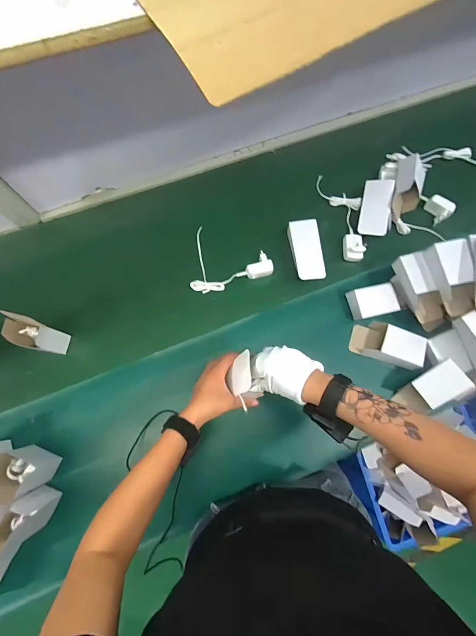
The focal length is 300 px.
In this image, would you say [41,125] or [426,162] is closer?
[41,125]

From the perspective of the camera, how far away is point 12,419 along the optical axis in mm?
609

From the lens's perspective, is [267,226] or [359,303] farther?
[267,226]

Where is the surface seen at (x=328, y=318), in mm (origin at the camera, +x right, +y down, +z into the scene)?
(207, 0, 696)

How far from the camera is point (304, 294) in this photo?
707 mm

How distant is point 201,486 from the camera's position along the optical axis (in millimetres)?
685

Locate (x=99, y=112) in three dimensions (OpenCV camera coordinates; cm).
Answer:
(-29.8, -44.2, 65.2)

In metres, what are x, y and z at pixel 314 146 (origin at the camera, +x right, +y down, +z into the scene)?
(0.188, -0.419, 0.742)

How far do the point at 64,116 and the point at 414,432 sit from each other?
81.8 centimetres

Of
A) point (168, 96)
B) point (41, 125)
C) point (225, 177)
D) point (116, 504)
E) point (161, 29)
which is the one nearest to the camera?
point (161, 29)

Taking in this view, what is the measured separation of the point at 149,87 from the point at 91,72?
0.118 m

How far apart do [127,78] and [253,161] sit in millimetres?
322

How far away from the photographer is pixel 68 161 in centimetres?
68.8

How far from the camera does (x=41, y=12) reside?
11.68 inches

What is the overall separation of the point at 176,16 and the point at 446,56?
0.910 m

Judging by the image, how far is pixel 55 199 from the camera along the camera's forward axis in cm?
73.0

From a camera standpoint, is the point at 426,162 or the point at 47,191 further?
the point at 426,162

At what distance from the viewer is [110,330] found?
723 mm

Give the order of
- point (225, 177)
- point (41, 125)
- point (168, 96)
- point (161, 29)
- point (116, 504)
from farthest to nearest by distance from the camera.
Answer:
point (225, 177) → point (168, 96) → point (41, 125) → point (116, 504) → point (161, 29)

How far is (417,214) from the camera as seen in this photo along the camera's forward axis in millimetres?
772

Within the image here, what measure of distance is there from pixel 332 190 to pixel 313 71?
26.0 cm

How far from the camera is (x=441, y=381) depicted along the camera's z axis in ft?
1.951

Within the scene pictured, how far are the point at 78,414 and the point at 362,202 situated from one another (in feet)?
2.628
